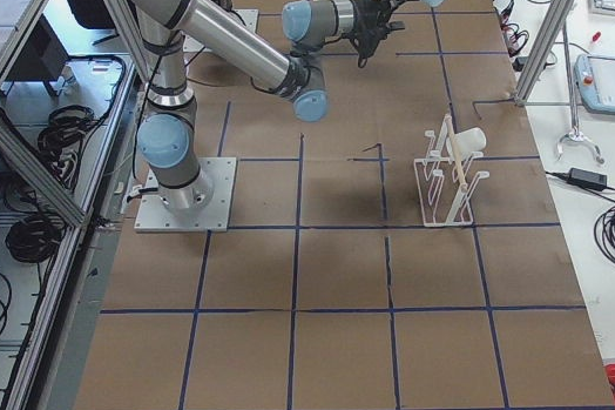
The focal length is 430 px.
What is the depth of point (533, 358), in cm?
99.8
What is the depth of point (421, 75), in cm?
148.0
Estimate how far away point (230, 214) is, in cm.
119.5
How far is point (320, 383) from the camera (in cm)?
97.6
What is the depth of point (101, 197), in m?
2.178
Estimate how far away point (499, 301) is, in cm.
106.6
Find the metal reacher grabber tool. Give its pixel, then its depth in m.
(575, 134), 1.418 m
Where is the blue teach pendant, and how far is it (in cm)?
(606, 85), 151.7 cm
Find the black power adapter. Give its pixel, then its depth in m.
(596, 181), 1.323 m
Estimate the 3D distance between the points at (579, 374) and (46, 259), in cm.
202.8
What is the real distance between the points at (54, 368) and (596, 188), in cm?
213.8
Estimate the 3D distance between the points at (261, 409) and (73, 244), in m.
1.463
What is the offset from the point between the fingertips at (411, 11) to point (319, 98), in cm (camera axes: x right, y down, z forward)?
-21.9, 25.2, -11.3
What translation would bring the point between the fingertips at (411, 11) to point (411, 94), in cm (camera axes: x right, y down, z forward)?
6.4, 7.0, 37.8
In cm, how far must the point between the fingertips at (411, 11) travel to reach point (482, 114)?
46.0
